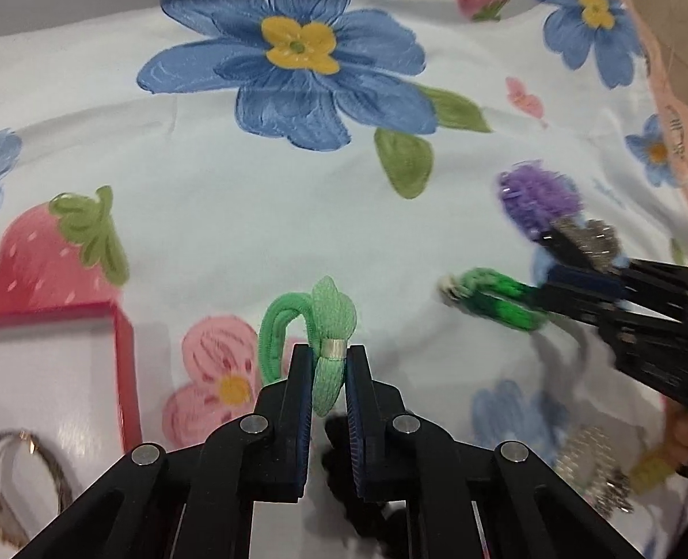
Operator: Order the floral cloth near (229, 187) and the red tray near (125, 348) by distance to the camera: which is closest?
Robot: red tray
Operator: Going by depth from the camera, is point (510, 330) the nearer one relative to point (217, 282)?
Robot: no
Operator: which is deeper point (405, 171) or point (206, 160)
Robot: point (405, 171)
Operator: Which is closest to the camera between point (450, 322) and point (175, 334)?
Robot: point (175, 334)
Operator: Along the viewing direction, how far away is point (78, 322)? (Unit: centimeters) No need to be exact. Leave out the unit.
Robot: 14
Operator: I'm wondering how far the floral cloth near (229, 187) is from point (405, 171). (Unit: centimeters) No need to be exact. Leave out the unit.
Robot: 12
